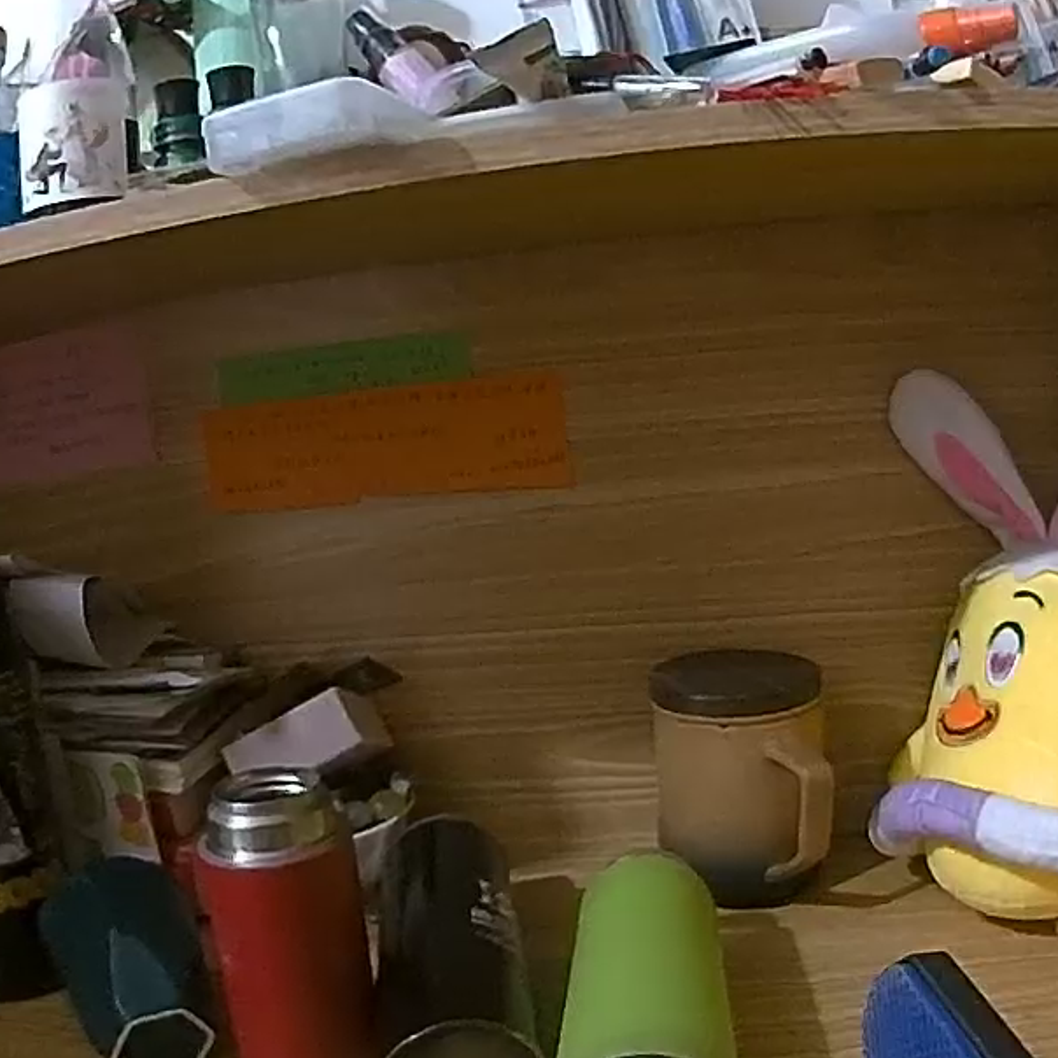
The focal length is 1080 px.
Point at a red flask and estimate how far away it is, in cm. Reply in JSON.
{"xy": [282, 938], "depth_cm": 39.8}
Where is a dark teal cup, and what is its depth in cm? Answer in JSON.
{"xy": [130, 967], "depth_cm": 43.3}
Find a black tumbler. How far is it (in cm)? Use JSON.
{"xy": [458, 990], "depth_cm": 38.1}
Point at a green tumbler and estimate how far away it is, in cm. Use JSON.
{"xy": [647, 1008], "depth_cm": 34.8}
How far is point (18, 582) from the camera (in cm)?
52.5
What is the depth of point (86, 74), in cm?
39.9
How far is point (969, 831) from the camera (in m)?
0.414
